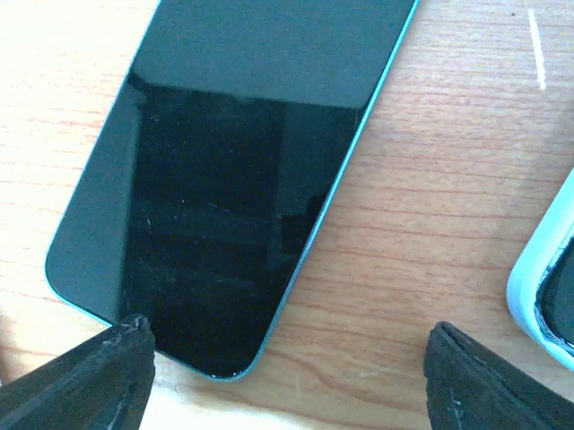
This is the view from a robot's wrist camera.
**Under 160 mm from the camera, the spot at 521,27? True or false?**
true

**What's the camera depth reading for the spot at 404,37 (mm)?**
107

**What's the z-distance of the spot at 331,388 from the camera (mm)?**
101

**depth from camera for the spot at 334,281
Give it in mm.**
103

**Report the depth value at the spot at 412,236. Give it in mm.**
102

